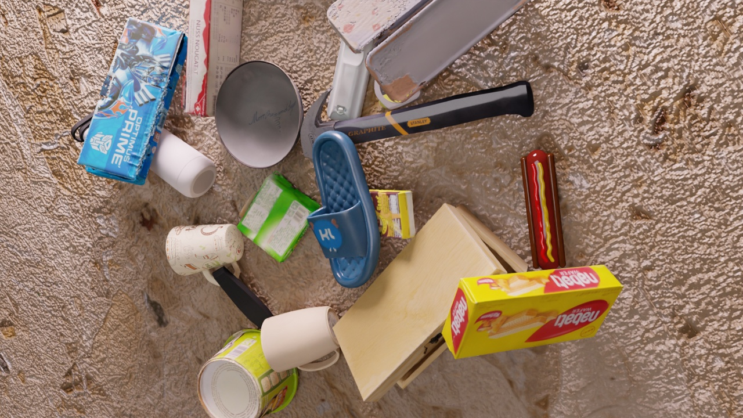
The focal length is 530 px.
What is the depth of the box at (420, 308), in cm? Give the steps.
Edges: (351, 373), (495, 234)
True size ~ 26.7 cm
Size in pixels = sqrt((495 - 351)**2 + (373 - 234)**2) = 200 px
Depth = focal length * true size / size in pixels = 530 * 26.7 / 200 = 70.8 cm
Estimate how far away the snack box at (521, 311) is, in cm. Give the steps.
Edges: (445, 320), (616, 298)
True size ~ 20.2 cm
Size in pixels = sqrt((616 - 445)**2 + (320 - 298)**2) = 172 px
Depth = focal length * true size / size in pixels = 530 * 20.2 / 172 = 62.2 cm
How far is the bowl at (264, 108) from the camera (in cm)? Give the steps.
Edges: (259, 60), (259, 168)
True size ~ 15.9 cm
Size in pixels = 168 - 60 = 108 px
Depth = focal length * true size / size in pixels = 530 * 15.9 / 108 = 78.0 cm
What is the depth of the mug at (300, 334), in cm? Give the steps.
Edges: (260, 340), (337, 340)
True size ~ 11.7 cm
Size in pixels = 337 - 260 = 77 px
Depth = focal length * true size / size in pixels = 530 * 11.7 / 77 = 80.5 cm
